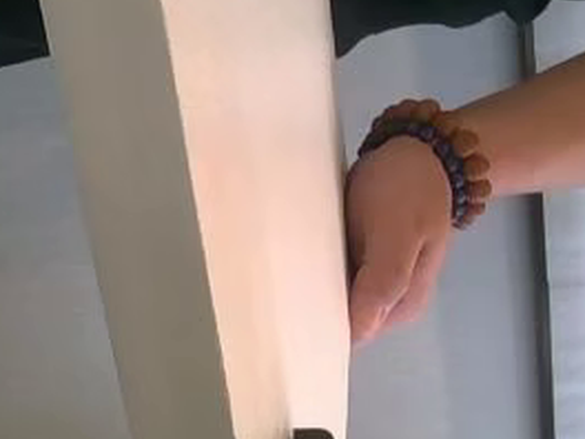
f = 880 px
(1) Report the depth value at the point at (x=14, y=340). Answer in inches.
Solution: 47.5 in
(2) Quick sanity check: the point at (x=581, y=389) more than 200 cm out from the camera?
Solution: no
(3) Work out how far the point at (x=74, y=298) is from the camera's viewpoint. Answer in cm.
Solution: 117.6 cm
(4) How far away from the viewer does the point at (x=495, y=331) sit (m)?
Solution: 1.219 m
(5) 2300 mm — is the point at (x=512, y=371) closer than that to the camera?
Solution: yes
